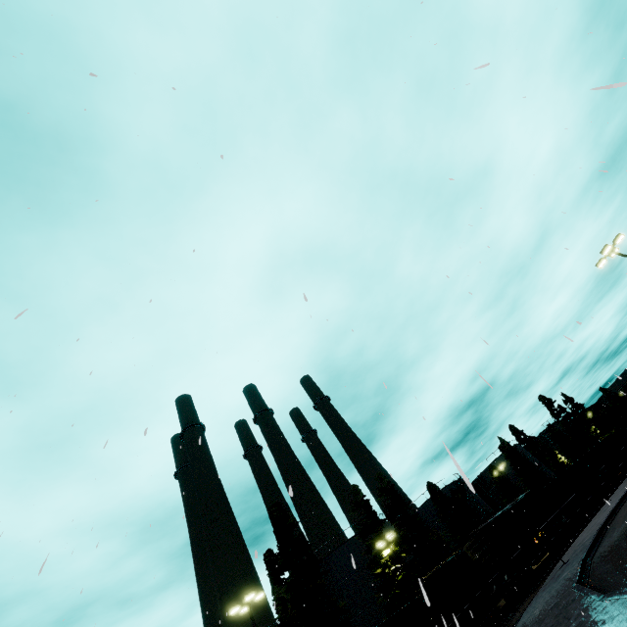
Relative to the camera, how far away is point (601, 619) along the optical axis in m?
9.68

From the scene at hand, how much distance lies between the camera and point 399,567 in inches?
1303

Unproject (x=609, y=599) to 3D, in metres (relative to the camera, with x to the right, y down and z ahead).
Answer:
(9.84, 9.48, 10.41)

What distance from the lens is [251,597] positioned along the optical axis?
21328 mm

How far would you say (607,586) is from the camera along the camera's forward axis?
12992 mm

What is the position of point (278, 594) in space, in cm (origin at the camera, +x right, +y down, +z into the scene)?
(-367, 2963, 3309)

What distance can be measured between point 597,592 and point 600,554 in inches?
390

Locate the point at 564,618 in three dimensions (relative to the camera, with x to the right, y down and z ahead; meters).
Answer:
(10.14, 12.32, 12.66)

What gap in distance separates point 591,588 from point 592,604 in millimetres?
4208

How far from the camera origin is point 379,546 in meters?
33.2

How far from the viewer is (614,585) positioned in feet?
40.8

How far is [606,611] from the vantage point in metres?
9.81

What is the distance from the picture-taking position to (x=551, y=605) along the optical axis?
16250 mm

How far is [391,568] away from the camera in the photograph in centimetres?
3142

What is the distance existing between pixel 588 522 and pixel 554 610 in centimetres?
2607

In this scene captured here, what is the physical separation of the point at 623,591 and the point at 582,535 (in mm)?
24623
